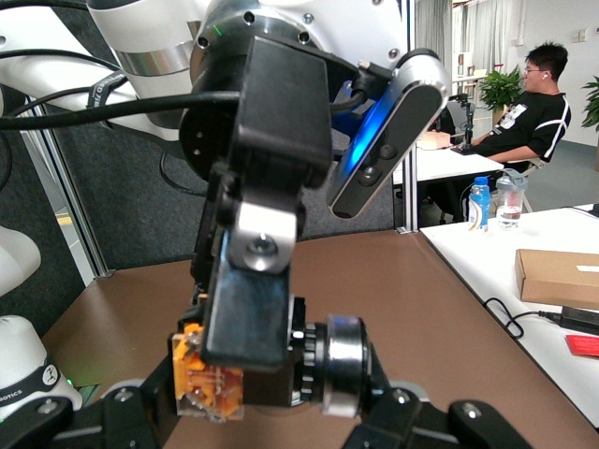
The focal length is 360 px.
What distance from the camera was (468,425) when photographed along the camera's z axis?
97mm

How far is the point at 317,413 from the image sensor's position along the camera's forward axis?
674 mm

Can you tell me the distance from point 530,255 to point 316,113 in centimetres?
109.5

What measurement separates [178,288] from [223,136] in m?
1.08

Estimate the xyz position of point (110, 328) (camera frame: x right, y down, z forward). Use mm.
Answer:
(-535, 288, 1008)

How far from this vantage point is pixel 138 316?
105.0 centimetres

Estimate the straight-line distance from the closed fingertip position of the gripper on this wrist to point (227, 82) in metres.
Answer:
0.13

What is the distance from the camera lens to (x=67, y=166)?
1243mm

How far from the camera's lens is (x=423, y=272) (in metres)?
1.07

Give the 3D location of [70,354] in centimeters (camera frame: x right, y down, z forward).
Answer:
(-60.0, 33.2, 93.0)

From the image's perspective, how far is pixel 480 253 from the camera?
3.743ft

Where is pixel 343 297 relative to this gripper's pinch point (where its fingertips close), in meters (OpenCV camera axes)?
(0.128, 0.140, 0.845)

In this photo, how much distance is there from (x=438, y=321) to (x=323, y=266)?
420 millimetres

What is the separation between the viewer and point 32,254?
68.2 centimetres

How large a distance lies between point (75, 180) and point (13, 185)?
0.20 metres

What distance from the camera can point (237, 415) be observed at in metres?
0.13

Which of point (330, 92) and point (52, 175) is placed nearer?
point (330, 92)

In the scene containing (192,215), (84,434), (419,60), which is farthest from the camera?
(192,215)

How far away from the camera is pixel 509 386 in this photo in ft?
2.22

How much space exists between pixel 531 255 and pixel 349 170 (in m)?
1.03

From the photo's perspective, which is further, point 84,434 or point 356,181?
point 356,181

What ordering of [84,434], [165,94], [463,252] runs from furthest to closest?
[463,252] > [165,94] > [84,434]

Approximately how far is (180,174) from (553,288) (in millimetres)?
1185

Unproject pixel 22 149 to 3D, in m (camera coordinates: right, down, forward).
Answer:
(-0.896, -0.248, 1.152)

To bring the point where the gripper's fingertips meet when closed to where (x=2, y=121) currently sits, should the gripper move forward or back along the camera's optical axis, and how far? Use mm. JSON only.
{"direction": "forward", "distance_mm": 31}

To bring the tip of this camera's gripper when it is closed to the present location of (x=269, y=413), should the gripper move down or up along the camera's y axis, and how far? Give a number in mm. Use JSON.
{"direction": "down", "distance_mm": 299}

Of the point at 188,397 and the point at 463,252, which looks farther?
the point at 463,252
